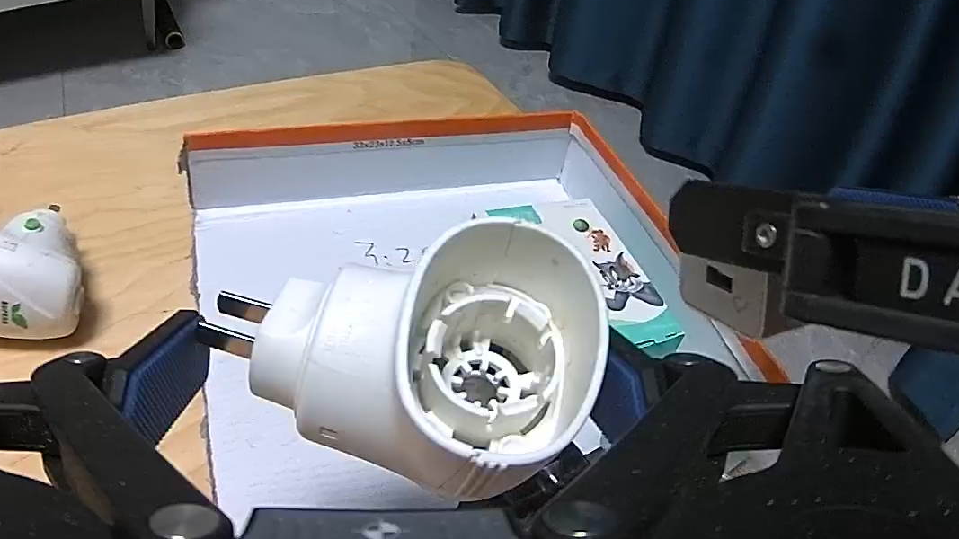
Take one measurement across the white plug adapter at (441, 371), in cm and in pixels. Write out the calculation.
Physical size ≈ 6.1 cm
Endpoints: (296, 419), (606, 317)
Apparent size = √((606 - 296)² + (419 - 317)²) = 326 px
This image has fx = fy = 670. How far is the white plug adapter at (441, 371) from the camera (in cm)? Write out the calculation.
Depth = focal length × physical size / apparent size = 670 × 6.1 / 326 = 12.5 cm
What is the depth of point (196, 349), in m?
0.13
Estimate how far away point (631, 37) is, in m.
1.21
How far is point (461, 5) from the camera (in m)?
1.56
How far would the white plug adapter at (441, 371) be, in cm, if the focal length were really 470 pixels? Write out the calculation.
Depth = focal length × physical size / apparent size = 470 × 6.1 / 326 = 8.8 cm
